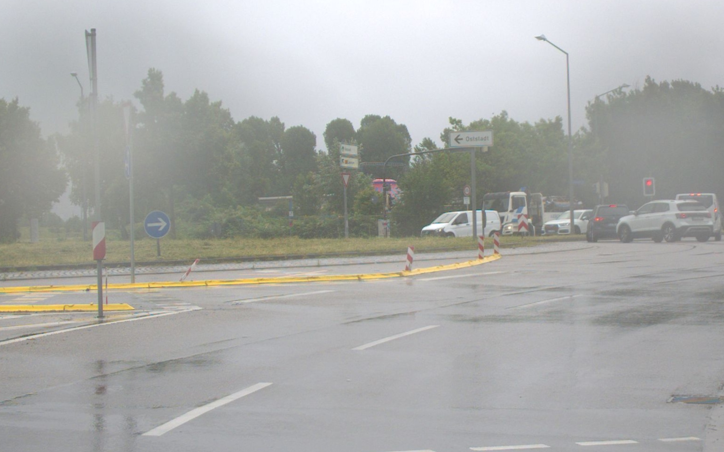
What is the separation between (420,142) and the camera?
45.6m

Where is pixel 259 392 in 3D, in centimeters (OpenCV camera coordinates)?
(-82, 132, 1285)

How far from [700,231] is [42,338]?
43.2 meters

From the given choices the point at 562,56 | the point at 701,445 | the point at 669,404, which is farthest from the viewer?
the point at 562,56

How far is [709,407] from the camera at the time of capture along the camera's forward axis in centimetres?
1226

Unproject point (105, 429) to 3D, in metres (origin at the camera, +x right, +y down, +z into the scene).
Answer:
(-3.33, 2.61, 20.86)

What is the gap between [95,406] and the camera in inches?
821

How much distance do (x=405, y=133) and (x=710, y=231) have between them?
17.2 m

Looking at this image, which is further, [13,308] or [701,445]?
[13,308]

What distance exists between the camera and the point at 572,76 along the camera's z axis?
1777 inches

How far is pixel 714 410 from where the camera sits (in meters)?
11.9

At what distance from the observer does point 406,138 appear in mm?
45689

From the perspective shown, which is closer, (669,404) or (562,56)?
(669,404)

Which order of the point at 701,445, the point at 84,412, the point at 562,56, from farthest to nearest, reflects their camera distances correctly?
the point at 562,56 → the point at 84,412 → the point at 701,445

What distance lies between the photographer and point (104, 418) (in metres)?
20.9

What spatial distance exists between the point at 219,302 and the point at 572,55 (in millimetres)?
23956

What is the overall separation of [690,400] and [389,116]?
33.7 metres

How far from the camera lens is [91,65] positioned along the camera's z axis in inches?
819

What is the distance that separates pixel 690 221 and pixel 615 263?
25.6 meters

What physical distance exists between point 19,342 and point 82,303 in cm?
468

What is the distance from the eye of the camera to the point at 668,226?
195 ft

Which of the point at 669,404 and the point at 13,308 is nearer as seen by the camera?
the point at 669,404

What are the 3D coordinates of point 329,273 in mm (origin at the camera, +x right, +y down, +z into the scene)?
(-636, 923, 31239)
